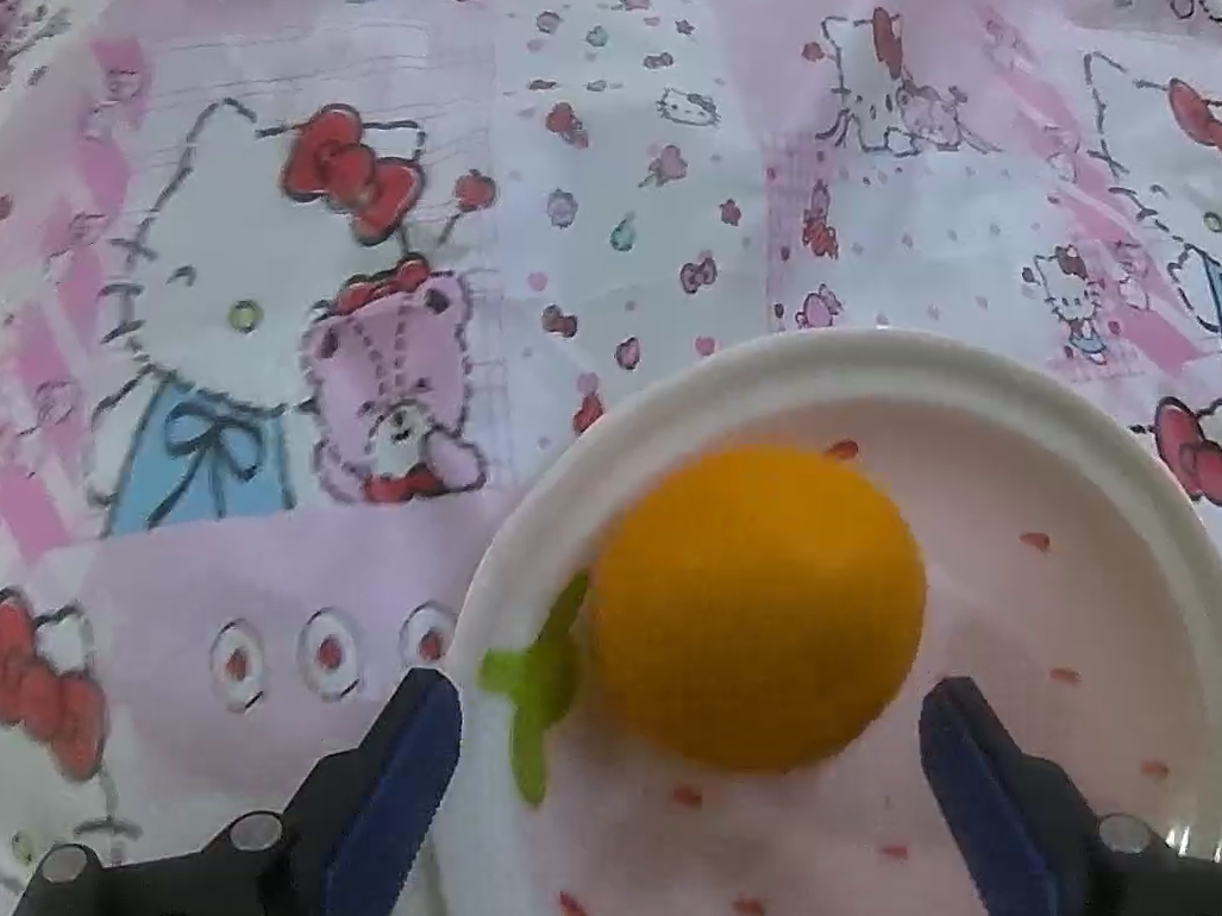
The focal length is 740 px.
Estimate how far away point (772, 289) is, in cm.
18.0
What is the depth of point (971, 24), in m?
0.224
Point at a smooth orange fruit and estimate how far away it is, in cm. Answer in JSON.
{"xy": [753, 604], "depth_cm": 11.7}
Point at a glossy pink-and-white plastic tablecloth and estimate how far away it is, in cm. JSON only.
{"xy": [683, 124], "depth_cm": 18.0}
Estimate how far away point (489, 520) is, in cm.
15.7
